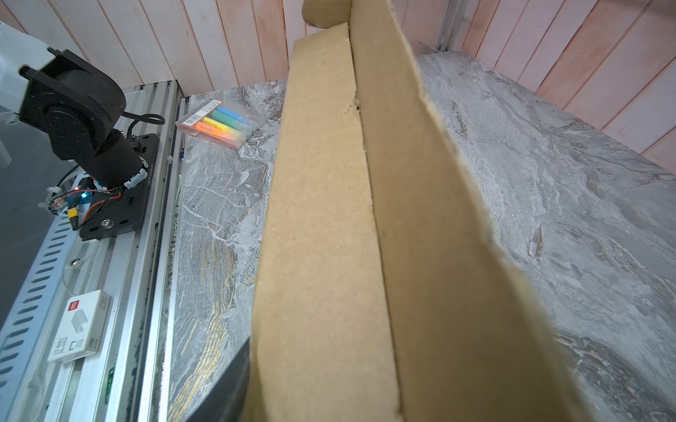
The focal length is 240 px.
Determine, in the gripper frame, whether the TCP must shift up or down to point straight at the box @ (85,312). down
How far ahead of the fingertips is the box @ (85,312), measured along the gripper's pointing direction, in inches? 4.2 in
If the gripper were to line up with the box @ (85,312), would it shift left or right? left
